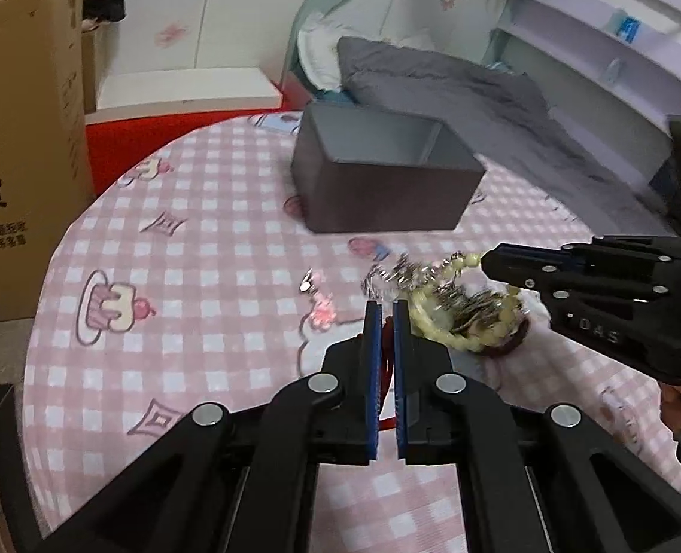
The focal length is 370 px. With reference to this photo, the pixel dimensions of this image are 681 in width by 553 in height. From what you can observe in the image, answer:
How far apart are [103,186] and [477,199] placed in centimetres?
112.0

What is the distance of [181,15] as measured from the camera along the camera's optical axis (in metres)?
0.985

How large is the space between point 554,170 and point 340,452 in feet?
3.873

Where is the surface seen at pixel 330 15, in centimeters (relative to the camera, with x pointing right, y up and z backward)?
(-7.3, 103.5, -121.6)

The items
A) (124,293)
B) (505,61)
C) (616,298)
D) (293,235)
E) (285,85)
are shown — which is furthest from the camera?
(505,61)

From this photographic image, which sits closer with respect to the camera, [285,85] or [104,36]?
[104,36]

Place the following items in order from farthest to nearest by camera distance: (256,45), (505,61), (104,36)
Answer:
(505,61)
(256,45)
(104,36)

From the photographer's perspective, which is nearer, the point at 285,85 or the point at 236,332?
the point at 236,332

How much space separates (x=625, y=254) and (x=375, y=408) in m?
0.177

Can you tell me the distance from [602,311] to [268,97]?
121.3 cm

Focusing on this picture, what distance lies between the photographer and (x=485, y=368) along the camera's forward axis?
0.754 feet

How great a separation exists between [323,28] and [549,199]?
1.213 metres

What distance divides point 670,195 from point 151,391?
152.0cm

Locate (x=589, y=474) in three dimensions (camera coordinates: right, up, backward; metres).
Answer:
(0.042, -0.038, -0.048)

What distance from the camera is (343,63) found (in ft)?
3.768

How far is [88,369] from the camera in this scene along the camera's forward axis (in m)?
0.165

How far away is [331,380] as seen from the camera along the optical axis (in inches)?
3.34

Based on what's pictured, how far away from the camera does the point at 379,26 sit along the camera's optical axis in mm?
1342

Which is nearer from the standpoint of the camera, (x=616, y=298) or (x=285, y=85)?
(x=616, y=298)

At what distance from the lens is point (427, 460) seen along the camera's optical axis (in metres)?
0.072

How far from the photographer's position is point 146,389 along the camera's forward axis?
171 millimetres

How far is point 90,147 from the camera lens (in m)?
0.870

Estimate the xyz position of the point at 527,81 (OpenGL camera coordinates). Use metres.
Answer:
(0.930, 0.967, -1.494)
